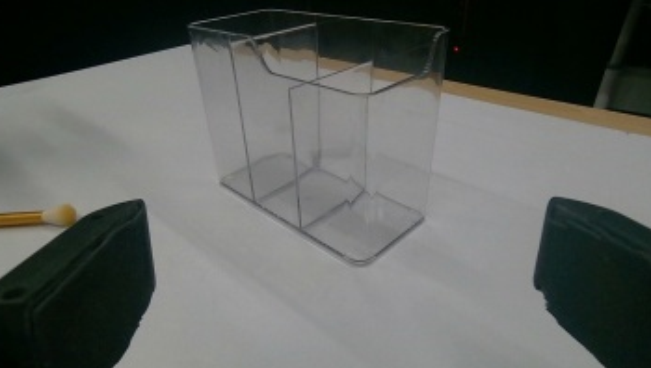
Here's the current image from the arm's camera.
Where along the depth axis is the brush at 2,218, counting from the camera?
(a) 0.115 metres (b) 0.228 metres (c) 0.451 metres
b
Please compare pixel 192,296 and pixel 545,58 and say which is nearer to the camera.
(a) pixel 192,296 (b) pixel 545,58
a
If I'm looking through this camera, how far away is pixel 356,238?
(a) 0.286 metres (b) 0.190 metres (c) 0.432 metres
b
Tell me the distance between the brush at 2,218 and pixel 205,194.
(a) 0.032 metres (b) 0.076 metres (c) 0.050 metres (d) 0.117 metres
d
